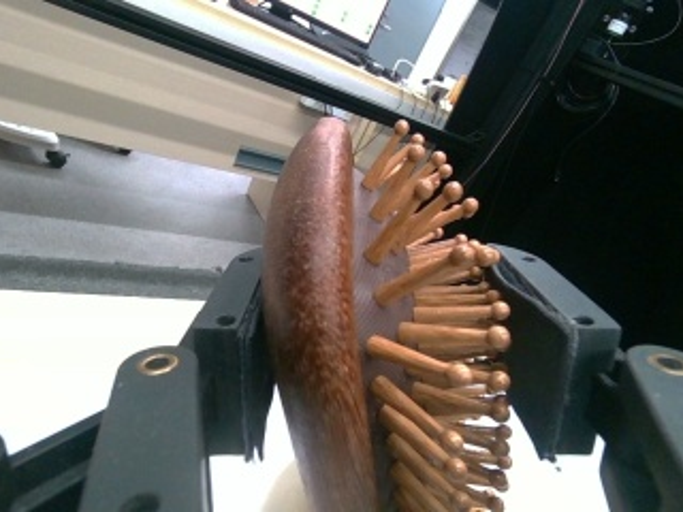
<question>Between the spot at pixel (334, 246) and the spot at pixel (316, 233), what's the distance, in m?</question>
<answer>0.003 meters</answer>
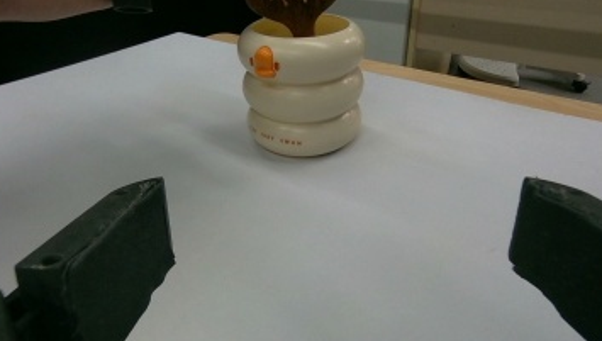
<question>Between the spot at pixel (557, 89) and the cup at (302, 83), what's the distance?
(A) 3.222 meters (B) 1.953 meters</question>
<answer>B</answer>
